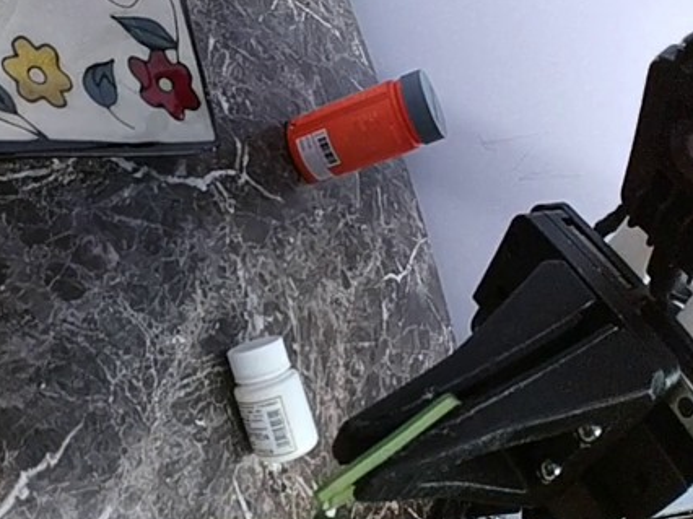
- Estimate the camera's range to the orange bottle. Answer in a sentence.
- The z-distance from the camera to the orange bottle is 37.2 cm.
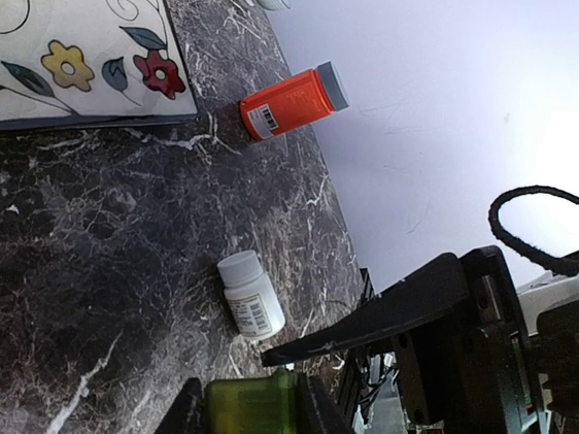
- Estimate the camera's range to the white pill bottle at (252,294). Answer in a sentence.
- The z-distance from the camera to the white pill bottle at (252,294) is 23.0 cm.
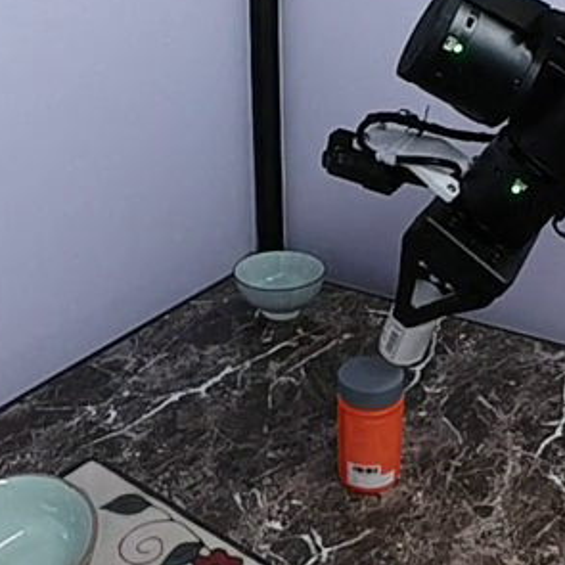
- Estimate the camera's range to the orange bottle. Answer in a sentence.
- The z-distance from the camera to the orange bottle is 49.6 cm.
